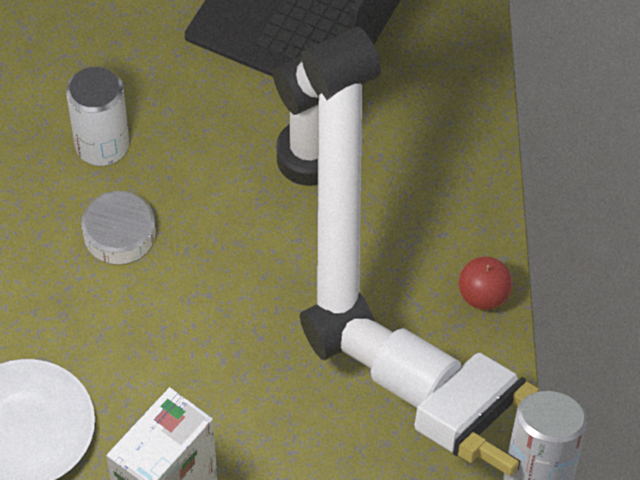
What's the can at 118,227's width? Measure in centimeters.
approx. 8 cm
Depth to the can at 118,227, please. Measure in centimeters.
approx. 254 cm
